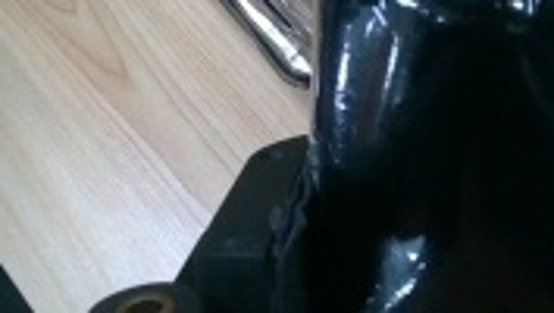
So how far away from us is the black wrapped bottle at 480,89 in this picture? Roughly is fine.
Roughly 7 centimeters from the viewpoint.

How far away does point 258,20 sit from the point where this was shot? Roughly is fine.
Roughly 27 centimeters.

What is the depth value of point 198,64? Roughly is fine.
Close to 28 centimeters.

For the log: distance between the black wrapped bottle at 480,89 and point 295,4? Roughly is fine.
~20 centimeters

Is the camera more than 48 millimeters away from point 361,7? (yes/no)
yes

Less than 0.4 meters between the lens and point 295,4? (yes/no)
yes

